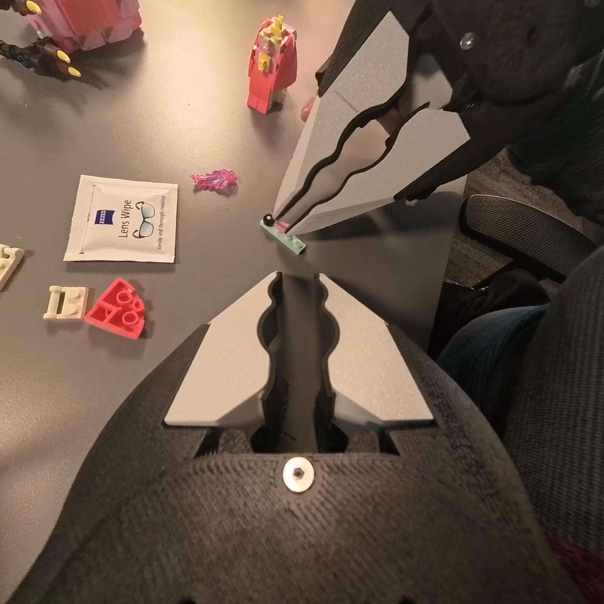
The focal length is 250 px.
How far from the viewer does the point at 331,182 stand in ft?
0.64

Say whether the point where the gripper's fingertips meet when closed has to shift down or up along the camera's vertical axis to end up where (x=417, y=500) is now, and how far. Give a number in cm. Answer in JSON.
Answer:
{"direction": "down", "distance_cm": 5.2}

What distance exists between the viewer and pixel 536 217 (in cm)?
35.4

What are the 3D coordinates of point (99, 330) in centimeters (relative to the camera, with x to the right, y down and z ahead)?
(-10.0, 1.4, 12.5)

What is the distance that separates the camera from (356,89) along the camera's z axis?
120 millimetres

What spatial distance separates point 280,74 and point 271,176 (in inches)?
2.76

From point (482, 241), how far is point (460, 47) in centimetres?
30.0

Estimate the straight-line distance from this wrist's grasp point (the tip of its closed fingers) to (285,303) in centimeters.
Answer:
1.9

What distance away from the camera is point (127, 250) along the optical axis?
0.14m

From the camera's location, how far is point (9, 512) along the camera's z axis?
0.322 ft

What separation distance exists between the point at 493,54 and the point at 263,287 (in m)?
0.14

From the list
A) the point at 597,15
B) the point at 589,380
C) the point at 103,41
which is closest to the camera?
the point at 597,15

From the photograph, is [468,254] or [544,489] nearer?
[544,489]

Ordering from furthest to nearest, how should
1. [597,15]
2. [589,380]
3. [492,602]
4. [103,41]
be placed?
[103,41]
[589,380]
[597,15]
[492,602]

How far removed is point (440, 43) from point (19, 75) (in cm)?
23.8

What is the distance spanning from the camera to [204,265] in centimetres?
14.8

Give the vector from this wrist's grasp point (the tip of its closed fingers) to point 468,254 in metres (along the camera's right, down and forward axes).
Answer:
(0.758, -0.204, 1.004)

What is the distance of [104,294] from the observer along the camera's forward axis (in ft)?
0.40

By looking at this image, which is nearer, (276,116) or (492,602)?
(492,602)

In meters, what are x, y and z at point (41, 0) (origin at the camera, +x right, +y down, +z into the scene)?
(-0.147, -0.170, 0.143)

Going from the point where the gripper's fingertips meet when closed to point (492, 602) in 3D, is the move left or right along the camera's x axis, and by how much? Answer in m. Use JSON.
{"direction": "right", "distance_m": 0.027}

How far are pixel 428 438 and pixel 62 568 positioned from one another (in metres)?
0.07

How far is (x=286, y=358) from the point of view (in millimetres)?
144

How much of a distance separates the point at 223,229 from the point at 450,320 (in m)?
0.26

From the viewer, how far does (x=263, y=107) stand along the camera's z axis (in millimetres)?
192

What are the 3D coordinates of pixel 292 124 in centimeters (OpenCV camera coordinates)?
(-0.8, -14.1, 20.1)

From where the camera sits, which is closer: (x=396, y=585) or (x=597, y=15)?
(x=396, y=585)
